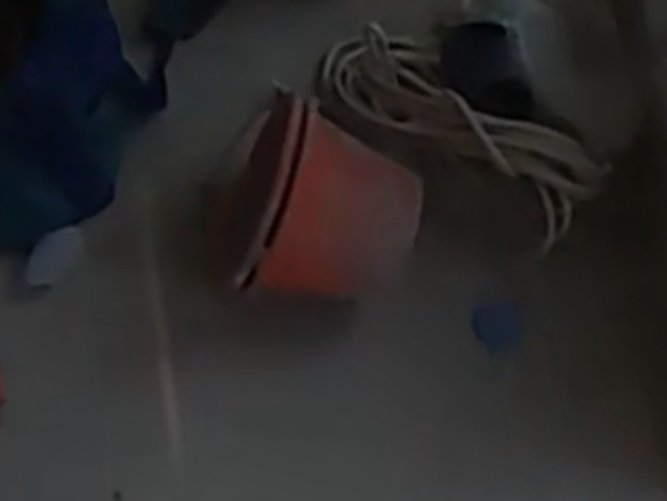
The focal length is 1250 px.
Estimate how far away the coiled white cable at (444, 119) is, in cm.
158.3
